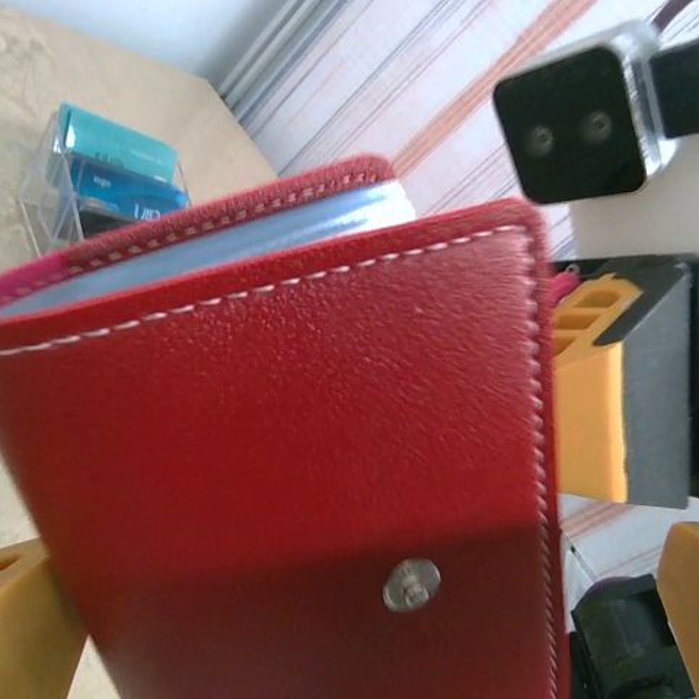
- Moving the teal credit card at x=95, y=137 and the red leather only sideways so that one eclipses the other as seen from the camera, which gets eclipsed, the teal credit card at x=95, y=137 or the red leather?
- the teal credit card
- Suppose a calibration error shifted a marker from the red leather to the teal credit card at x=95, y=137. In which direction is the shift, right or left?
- left
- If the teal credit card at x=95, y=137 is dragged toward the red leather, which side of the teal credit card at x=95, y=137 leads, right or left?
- right
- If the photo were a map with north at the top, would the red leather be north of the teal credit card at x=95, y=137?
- no
